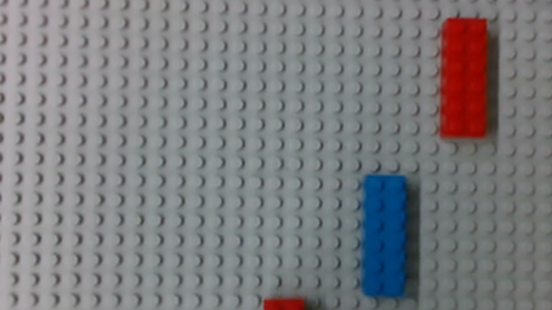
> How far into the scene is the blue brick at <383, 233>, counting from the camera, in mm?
259 mm
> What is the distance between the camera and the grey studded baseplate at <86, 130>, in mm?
268 mm
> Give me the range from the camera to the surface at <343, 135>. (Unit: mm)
270 mm
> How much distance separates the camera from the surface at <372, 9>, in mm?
273 mm
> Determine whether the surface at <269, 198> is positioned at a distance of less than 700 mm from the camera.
Yep
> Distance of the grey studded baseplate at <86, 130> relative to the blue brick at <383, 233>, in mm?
124 mm
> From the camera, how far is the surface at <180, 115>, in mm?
270 mm
